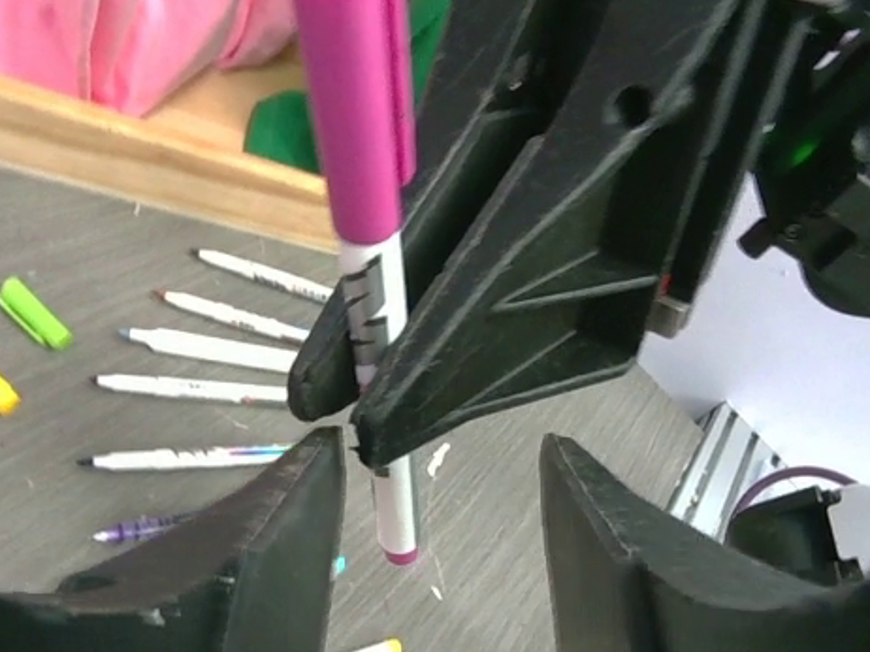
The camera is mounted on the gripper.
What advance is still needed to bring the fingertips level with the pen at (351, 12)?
9 mm
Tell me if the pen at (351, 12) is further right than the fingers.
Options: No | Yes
No
